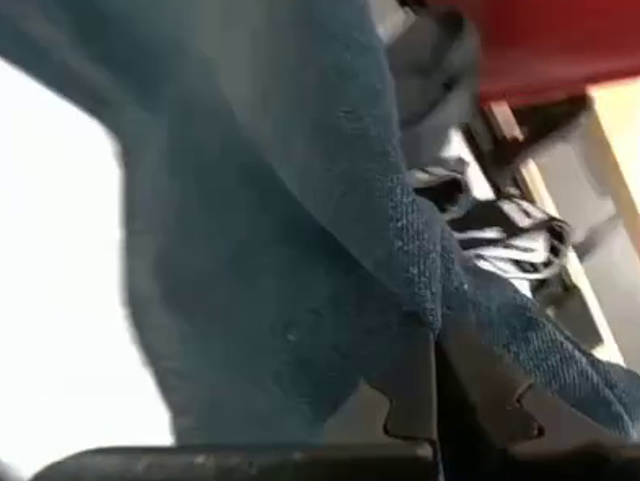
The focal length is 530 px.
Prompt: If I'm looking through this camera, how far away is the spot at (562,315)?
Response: 40.7 centimetres

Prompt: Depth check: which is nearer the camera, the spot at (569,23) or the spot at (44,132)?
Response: the spot at (569,23)

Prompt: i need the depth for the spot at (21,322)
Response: 30.6 centimetres

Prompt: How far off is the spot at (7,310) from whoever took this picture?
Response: 30.3 centimetres

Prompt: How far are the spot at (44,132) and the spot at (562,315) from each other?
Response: 37.7 centimetres

